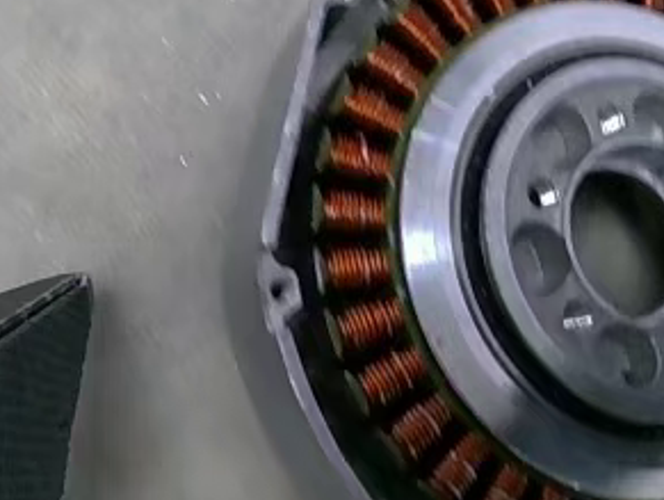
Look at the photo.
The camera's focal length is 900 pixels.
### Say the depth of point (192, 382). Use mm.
102

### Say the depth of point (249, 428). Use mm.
103

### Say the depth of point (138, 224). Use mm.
104

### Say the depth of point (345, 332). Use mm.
91

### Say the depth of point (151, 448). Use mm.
99

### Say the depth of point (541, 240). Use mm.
101

